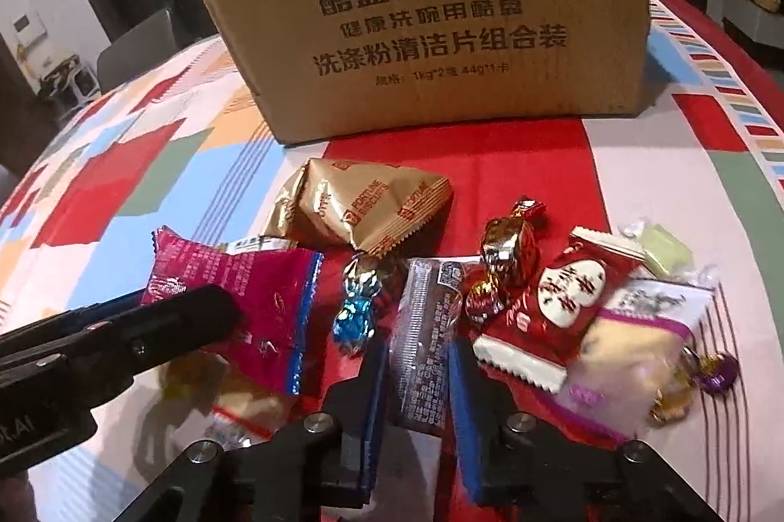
**Question:** Suppose the red packet at pixel (556,307) leans over sideways onto the dark packet at pixel (422,351). Which side of the red packet at pixel (556,307) should be propped, left or right, camera's view?
a) right
b) left
**Answer:** b)

**Question:** For an observer opposite the camera and looking at it, does the red packet at pixel (556,307) appear to the right of the dark packet at pixel (422,351)?
a) no
b) yes
**Answer:** a)

